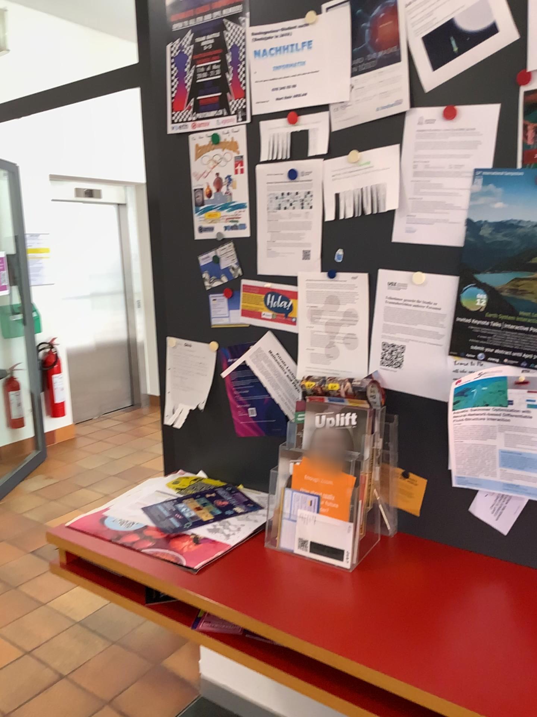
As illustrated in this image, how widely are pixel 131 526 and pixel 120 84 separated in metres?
1.83

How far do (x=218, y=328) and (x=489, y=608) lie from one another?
104 centimetres

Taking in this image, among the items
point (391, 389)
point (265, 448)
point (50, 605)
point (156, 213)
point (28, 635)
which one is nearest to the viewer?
point (391, 389)

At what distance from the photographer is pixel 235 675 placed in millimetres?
2123

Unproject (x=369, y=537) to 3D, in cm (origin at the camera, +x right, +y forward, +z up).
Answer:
(26, 149, -47)

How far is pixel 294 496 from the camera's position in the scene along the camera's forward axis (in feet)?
4.85

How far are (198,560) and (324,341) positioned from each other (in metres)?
0.64

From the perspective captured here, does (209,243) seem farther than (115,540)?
Yes

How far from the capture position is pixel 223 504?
5.61ft

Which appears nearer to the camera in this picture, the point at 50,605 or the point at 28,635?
the point at 28,635

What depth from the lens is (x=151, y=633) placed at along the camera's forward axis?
8.35 ft

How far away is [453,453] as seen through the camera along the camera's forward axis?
1425mm

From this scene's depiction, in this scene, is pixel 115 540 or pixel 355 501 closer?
pixel 355 501

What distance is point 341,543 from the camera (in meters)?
1.40

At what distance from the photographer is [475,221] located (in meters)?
1.31

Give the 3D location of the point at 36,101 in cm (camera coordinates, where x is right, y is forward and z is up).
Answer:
(-109, 281, 118)

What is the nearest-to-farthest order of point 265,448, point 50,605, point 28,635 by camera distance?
point 265,448, point 28,635, point 50,605

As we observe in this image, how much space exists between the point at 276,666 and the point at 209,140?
136 centimetres

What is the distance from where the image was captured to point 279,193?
1.61m

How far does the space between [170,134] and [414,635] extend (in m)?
1.48

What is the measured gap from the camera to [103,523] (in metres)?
1.60

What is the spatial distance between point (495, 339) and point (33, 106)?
8.16 ft

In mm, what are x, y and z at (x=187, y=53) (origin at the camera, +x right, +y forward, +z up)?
(-231, 1720, 858)
